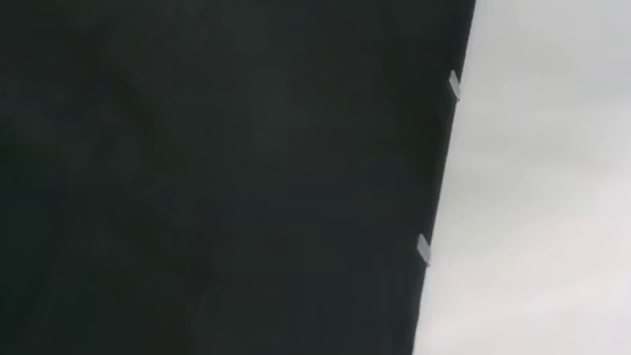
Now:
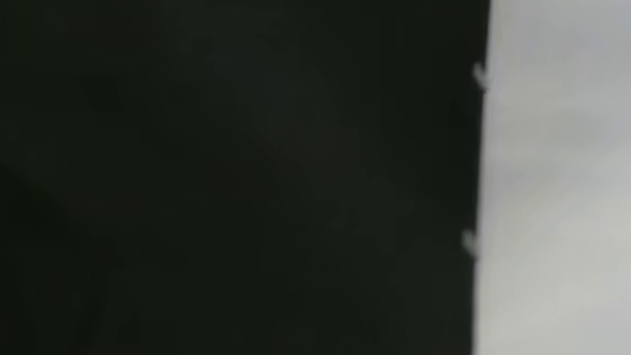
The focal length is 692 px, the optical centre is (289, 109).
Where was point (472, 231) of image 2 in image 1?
[426, 234]
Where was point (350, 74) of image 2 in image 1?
[331, 61]
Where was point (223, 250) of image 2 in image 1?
[183, 219]
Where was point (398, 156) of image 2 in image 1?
[366, 150]
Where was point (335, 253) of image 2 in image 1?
[294, 237]
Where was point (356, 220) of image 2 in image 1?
[318, 207]
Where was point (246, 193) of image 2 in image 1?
[213, 165]
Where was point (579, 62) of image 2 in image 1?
[552, 81]
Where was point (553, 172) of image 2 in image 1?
[513, 185]
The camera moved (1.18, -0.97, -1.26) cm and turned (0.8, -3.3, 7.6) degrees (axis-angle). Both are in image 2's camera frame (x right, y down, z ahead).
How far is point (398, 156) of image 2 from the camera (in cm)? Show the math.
Match in image 1: (366, 150)
Lens distortion: small
Without the rotation = (366, 150) rotated by (-0.8, 3.3, -7.6) degrees = (412, 147)
Shift in x = 412 - 398 = 14 px
Pixels from centre = 412 - 289 = 123 px
Depth = (focal length * move right - pixels from centre * move ahead) / shift = (692 * 1.18 - 123 * (-1.26)) / 14 = (816.56 - (-154.98)) / 14 = 971.54 / 14 = 69.4 cm
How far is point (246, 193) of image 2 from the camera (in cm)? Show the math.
Match in image 1: (213, 165)
Lens distortion: small
Without the rotation = (213, 165) rotated by (-0.8, 3.3, -7.6) degrees = (262, 181)
Shift in x = 262 - 246 = 16 px
Pixels from centre = 262 - 289 = -27 px
Depth = (focal length * move right - pixels from centre * move ahead) / shift = (692 * 1.18 - (-27) * (-1.26)) / 16 = (816.56 - 34.02) / 16 = 782.54 / 16 = 48.9 cm
